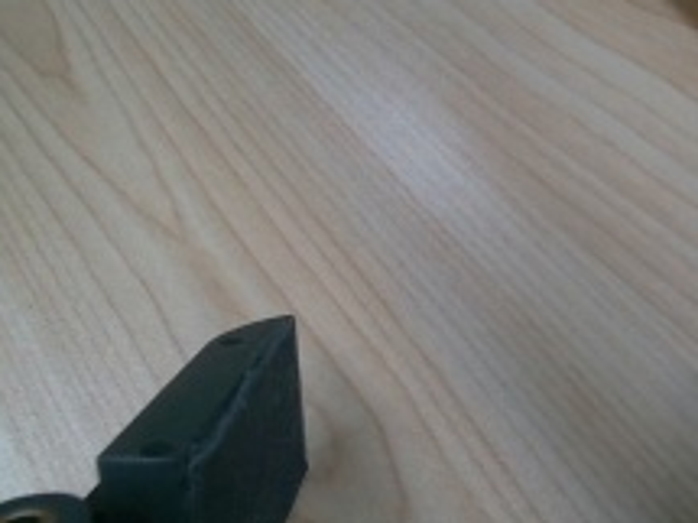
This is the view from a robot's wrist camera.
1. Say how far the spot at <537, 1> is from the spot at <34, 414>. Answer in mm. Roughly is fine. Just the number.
127
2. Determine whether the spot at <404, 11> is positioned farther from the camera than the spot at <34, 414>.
yes
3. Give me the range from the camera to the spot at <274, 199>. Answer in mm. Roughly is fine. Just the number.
133
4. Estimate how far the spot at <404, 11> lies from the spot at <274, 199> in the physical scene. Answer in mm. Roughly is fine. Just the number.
57
